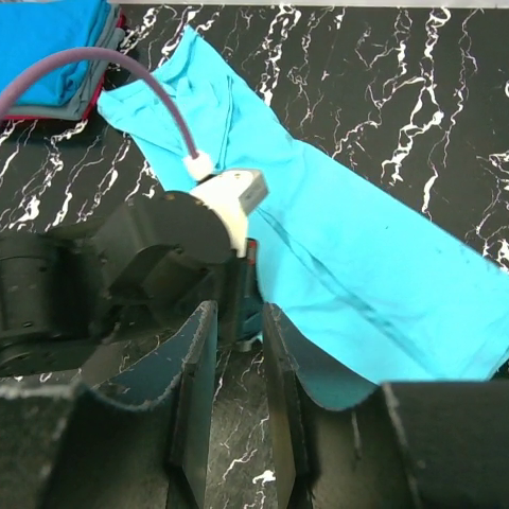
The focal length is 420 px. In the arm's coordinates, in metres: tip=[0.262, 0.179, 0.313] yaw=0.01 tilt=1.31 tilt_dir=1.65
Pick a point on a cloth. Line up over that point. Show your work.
Cloth: at (385, 291)
Spot straight below the gripper: (317, 400)
Error right in the picture: about 0.079 m
Error up in the picture: about 0.105 m
Picture right, in the arm's axes = (cos(yaw), sin(yaw)) = (cos(0.01), sin(0.01)) = (1.000, 0.010)
Picture up, in the arm's axes = (-sin(yaw), cos(yaw)) = (-0.010, 1.000)
Move = error right * picture right + error up * picture up = 0.079 * (1.000, 0.010) + 0.105 * (-0.010, 1.000) = (0.078, 0.106) m
New position = tip + move = (0.262, 0.179) + (0.078, 0.106) = (0.340, 0.285) m
Distance to move = sqrt(0.078^2 + 0.106^2) = 0.132 m
Lined up before the move (within 0.02 m)? 0.132 >= 0.02, so no
